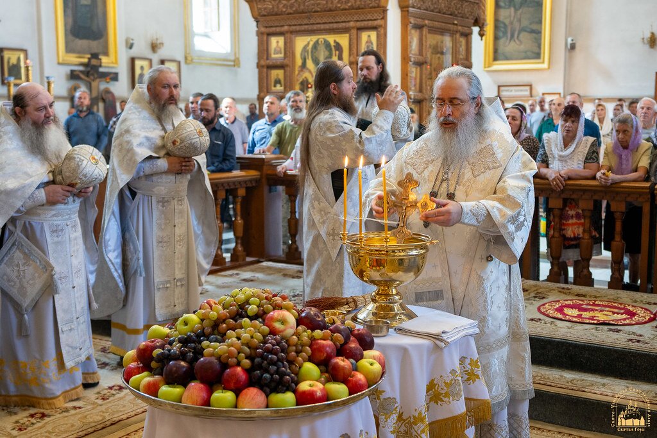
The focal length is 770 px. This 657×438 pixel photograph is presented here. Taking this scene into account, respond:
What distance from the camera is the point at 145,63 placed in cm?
1628

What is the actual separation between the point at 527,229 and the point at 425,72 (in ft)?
27.5

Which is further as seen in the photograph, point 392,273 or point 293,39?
point 293,39

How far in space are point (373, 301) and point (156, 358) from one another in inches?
36.3

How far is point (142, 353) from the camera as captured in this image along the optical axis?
2236mm

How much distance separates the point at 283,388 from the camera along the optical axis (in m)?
2.08

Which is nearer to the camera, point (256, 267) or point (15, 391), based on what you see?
point (15, 391)

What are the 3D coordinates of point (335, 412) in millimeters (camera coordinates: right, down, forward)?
(19, 548, 2191)

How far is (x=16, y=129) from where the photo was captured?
418cm

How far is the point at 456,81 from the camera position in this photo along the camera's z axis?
323 cm

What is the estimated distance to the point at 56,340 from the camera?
4.28m

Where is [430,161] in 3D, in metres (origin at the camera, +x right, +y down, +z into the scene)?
(0.45, -0.26, 3.44)

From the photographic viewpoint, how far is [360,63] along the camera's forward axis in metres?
5.65

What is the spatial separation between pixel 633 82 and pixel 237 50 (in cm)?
920

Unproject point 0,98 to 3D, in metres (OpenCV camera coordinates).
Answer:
(-5.85, -2.15, 13.82)

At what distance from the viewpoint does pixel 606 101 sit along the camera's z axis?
1772cm

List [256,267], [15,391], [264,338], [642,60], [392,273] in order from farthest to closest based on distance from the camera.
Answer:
[642,60] > [256,267] > [15,391] > [392,273] > [264,338]

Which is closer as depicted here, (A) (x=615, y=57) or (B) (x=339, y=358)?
(B) (x=339, y=358)

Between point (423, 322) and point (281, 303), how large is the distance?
2.11ft

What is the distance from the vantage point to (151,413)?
228cm

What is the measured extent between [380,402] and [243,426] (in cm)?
69

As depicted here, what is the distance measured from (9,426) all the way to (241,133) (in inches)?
305

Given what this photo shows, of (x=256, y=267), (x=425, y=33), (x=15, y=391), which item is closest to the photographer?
(x=15, y=391)
